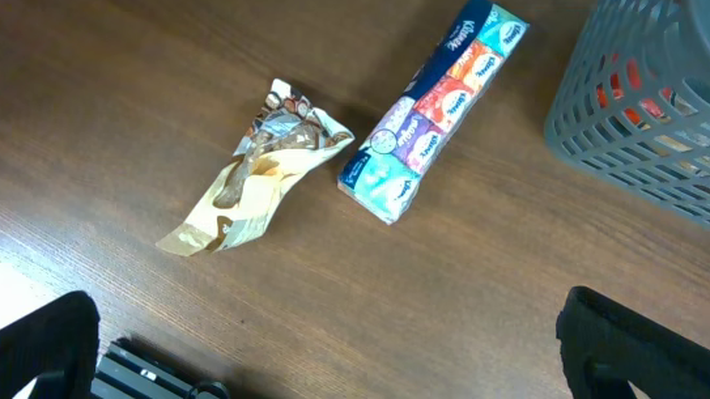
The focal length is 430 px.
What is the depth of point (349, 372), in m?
0.44
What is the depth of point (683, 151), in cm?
33.7
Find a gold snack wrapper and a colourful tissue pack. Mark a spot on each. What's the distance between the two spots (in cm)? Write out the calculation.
Gold snack wrapper: at (296, 138), depth ~ 43.2 cm
Colourful tissue pack: at (379, 178), depth ~ 41.9 cm
Offset across the image ~ 9.3 cm
Depth offset = 43.2 - 41.9 = 1.3 cm
Distance = sqrt(offset across the image**2 + depth offset**2) = sqrt(9.3**2 + 1.3**2) = 9.4 cm
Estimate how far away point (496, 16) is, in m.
0.46
